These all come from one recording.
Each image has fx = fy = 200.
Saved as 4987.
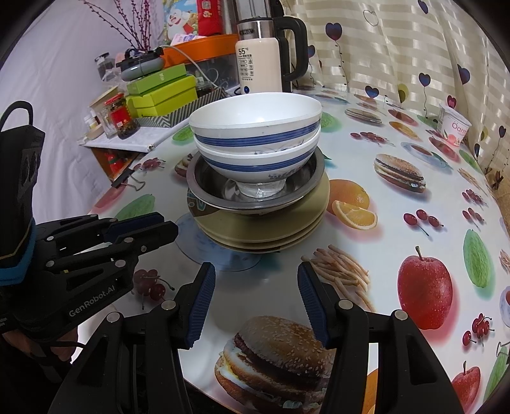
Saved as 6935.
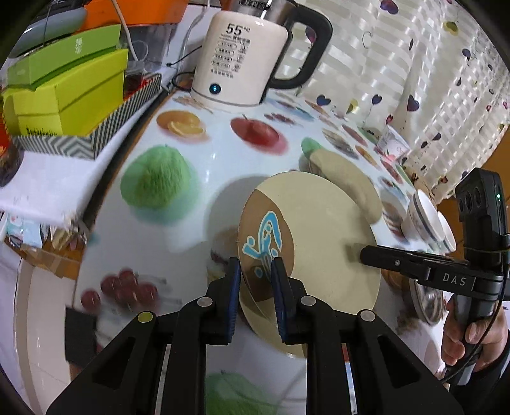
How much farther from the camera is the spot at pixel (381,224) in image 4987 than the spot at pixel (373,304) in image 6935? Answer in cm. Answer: 4.1
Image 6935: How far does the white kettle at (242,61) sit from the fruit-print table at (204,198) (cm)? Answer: 22.6
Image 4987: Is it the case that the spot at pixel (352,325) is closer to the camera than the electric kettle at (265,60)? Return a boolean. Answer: true
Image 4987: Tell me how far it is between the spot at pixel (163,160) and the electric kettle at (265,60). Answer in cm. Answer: 33.0
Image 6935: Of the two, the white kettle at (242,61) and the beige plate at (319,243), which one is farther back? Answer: white kettle
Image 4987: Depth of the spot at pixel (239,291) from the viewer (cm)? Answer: 16.3
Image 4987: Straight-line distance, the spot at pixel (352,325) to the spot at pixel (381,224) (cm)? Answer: 16.4
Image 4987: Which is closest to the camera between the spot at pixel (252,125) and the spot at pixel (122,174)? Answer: spot at pixel (252,125)
